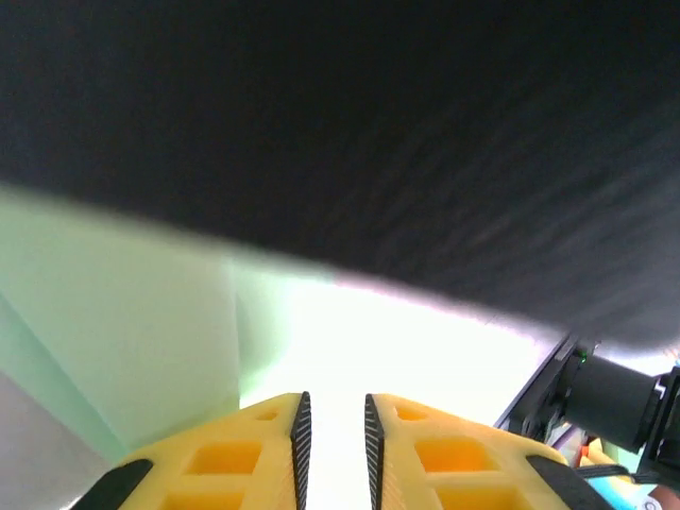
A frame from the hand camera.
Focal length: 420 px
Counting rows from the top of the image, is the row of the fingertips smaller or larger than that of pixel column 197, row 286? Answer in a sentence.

The row number is larger for the fingertips.

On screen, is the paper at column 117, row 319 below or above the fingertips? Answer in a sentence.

The paper at column 117, row 319 appears above the fingertips in the photo.

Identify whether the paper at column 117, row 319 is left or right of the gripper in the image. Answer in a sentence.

To bring the tool in line with the paper at column 117, row 319, nudge it left.

